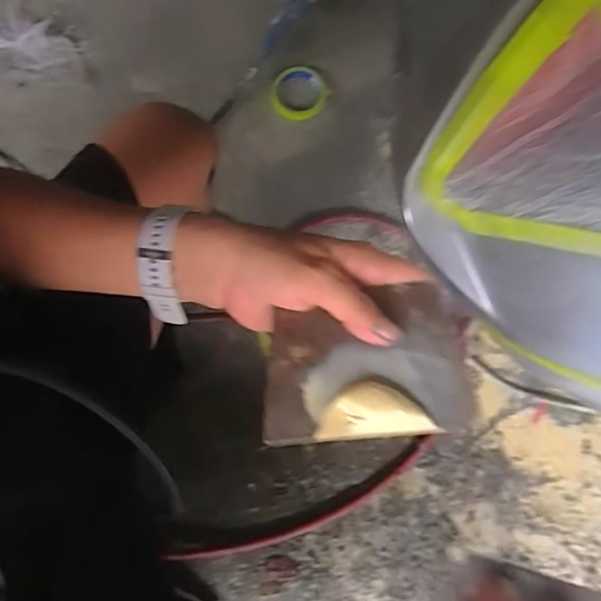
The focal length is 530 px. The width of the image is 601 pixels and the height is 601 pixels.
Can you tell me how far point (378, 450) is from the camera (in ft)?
2.677

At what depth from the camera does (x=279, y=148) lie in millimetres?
926

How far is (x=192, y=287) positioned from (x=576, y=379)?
248 mm

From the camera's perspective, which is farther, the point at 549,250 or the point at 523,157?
the point at 549,250

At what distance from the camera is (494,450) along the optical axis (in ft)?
2.755

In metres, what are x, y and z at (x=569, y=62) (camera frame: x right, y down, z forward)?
(0.102, -0.090, 0.198)

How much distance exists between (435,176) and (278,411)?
0.562ft

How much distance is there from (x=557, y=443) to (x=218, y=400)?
520mm

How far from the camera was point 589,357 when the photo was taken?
324mm

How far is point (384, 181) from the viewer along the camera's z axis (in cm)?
90.5

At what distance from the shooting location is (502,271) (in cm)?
33.7

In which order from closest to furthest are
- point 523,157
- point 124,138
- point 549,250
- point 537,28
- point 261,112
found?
point 537,28 < point 523,157 < point 549,250 < point 124,138 < point 261,112

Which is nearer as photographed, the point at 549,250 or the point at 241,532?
the point at 549,250

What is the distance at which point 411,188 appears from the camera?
34.5 centimetres

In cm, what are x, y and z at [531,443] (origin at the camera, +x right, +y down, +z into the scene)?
(34.9, 21.4, 84.7)

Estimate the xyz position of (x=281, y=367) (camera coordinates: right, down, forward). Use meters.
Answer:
(-0.012, 0.040, 0.326)

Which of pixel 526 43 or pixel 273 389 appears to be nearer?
pixel 526 43

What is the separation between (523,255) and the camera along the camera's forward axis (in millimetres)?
321

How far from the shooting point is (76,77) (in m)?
0.900

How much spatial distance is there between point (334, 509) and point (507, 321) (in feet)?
1.746

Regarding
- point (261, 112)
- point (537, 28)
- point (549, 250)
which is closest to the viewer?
point (537, 28)

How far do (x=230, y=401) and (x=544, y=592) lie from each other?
0.577 meters
